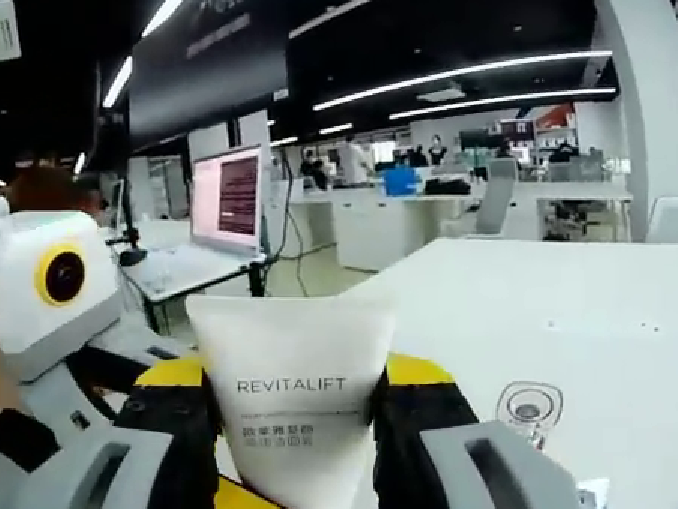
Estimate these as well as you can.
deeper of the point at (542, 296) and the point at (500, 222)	the point at (500, 222)
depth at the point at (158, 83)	64.3 cm
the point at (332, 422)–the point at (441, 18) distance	390.5 cm
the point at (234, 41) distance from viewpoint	49.9 cm
